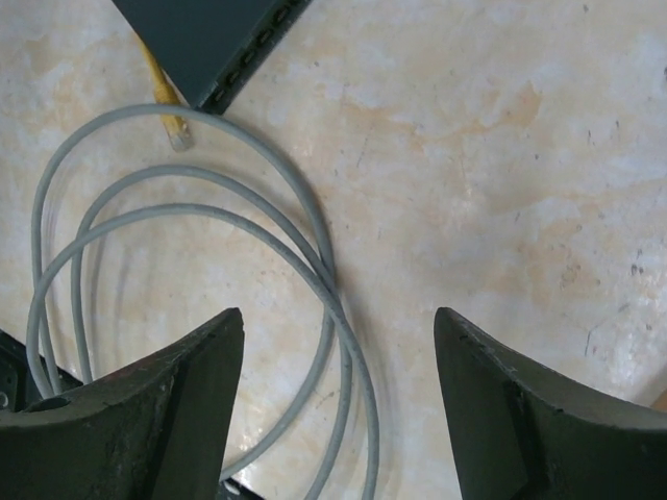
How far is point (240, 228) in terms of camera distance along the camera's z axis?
286mm

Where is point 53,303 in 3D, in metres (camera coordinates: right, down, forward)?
(-0.231, 0.044, 0.378)

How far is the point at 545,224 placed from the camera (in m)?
0.207

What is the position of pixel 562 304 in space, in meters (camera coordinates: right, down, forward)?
(0.108, 0.026, 0.208)

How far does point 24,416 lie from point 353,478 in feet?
0.800

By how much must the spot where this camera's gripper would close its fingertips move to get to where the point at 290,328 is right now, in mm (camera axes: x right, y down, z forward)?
(-28, 27, 129)

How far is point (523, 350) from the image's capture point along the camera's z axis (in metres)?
0.218

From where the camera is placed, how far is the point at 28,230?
1.252 feet

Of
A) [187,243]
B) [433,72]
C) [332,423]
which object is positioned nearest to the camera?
[433,72]

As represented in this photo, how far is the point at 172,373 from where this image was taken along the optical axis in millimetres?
90

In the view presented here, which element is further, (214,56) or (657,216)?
(214,56)

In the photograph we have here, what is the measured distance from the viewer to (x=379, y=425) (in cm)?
25.9

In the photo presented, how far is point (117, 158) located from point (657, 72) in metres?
0.323

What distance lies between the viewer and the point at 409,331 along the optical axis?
0.244 meters

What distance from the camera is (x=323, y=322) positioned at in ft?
0.862

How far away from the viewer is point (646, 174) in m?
0.187

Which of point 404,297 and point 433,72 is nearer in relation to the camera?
point 433,72

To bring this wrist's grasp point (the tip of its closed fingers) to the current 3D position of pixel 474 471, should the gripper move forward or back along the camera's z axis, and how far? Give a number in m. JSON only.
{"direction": "back", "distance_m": 0.048}

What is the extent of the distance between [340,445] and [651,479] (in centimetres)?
23.1

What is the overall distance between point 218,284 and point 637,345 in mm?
236

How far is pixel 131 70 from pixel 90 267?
151 millimetres

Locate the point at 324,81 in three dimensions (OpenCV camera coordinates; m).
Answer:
(-0.005, -0.093, 0.249)

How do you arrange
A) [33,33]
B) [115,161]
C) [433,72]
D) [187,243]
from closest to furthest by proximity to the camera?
[433,72]
[187,243]
[115,161]
[33,33]

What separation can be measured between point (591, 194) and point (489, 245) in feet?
0.166

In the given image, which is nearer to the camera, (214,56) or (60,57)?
(214,56)

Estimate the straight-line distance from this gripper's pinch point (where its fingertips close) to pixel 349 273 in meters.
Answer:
0.107

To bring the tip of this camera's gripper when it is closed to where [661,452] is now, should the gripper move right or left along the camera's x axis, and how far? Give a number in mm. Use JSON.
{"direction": "right", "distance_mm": 32}
